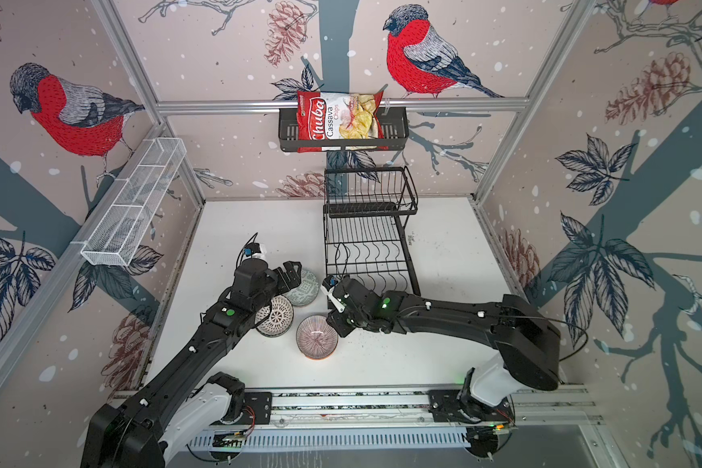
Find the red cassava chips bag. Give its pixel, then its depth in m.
(321, 116), 0.883 m
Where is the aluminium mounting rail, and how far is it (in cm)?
(573, 406), 76.0 cm
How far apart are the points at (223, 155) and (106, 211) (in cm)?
48.4
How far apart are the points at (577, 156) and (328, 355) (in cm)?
84.1
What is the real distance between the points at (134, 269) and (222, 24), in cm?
74.0
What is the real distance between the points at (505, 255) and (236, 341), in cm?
100.8
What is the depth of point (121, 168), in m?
0.804
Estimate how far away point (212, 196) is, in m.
1.262
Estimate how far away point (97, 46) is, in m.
0.732
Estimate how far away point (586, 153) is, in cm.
74.4
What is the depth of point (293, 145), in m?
0.933
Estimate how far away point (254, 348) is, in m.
0.827
